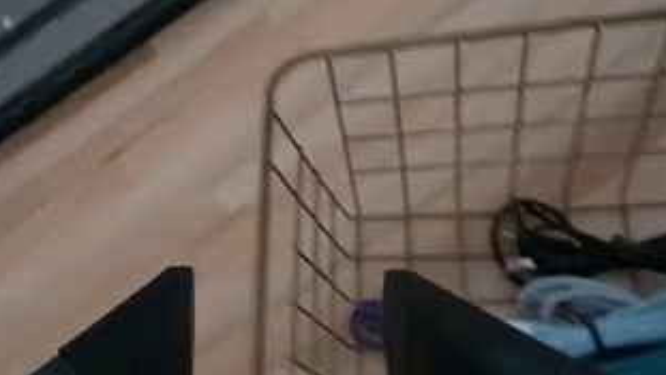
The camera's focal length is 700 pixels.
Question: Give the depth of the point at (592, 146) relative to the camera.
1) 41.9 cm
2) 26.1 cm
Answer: 1)

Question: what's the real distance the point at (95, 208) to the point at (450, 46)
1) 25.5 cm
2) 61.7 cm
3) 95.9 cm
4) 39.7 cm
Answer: 1)

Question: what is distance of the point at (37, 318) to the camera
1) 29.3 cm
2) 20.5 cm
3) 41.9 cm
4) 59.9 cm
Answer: 3)

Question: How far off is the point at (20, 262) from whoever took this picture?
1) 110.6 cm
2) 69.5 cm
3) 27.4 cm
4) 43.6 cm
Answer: 4)

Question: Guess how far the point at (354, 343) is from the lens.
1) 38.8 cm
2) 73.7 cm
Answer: 1)

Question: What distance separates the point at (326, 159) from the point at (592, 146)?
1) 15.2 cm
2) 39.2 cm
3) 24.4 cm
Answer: 1)

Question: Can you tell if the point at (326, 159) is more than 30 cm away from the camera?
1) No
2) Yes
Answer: 2)

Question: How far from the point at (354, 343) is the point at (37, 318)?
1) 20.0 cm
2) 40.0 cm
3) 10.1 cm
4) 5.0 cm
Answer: 1)

